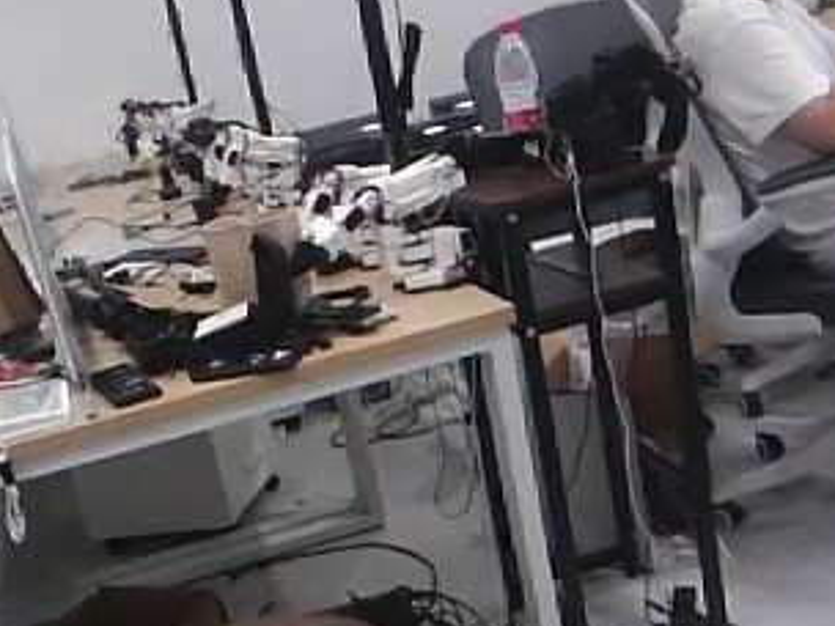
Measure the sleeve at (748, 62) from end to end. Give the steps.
True size ≈ 18.5 cm
Endpoints: (721, 26), (788, 117)
Size in pixels = √((788 - 721)² + (117 - 26)²) = 113 px
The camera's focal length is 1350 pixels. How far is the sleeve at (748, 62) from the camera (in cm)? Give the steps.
Depth = focal length × true size / size in pixels = 1350 × 18.5 / 113 = 221.0 cm
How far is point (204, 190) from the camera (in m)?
3.267
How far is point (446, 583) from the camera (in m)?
2.710
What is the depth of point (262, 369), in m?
1.778
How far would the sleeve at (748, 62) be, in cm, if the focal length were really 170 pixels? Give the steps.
Depth = focal length × true size / size in pixels = 170 × 18.5 / 113 = 27.8 cm
